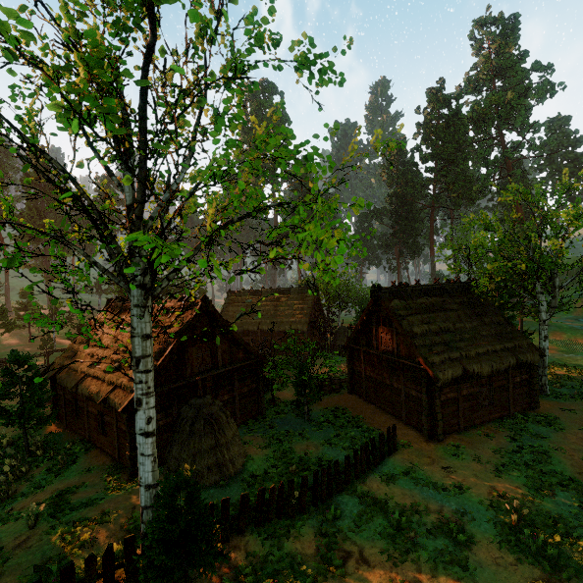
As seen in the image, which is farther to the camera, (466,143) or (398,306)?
(466,143)

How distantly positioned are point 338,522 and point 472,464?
6964 millimetres

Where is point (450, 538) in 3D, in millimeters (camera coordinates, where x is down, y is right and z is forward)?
(7940, 5109, 10067)

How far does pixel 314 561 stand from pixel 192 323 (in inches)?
446

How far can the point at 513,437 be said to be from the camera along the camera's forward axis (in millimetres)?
15790

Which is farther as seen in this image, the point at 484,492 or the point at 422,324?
the point at 422,324

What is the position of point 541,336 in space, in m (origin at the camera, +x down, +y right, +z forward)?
(2.99, 16.75, 20.77)

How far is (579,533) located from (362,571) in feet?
23.2

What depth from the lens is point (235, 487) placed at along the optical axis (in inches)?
510

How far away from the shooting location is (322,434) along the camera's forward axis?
57.5 ft

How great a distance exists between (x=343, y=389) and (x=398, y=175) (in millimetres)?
55810

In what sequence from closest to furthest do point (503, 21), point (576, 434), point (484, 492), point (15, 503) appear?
point (484, 492) → point (15, 503) → point (576, 434) → point (503, 21)

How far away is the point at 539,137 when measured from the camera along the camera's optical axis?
197ft

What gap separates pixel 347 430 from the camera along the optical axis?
17.7 m

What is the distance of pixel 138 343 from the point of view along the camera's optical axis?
9.08m

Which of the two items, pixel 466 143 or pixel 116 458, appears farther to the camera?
pixel 466 143

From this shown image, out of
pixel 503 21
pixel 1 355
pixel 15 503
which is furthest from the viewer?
pixel 503 21

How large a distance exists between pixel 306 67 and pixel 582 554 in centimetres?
1502

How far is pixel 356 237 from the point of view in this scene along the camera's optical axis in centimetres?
883

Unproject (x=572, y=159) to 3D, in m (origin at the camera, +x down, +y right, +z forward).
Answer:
(-27.65, 58.98, 64.67)

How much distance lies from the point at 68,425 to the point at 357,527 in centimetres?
1955

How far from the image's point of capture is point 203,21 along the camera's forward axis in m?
4.84

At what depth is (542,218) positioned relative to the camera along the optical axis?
20524 millimetres
